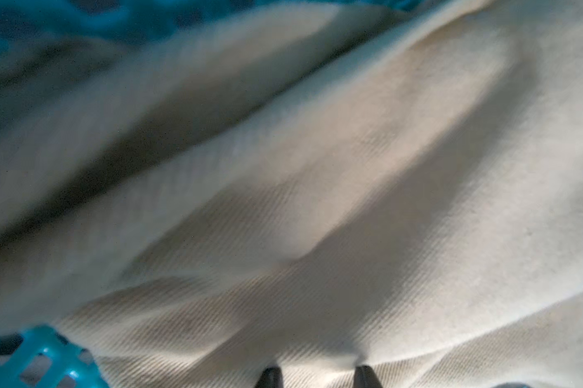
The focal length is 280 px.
Say whether the arm needs to shift left or right to align with the tan cloth at column 356, row 161.
=> right
In the gripper frame, how far must I translate up or down so I'm aligned with the tan cloth at column 356, row 161? Measure in inches.
=> 2.4 up
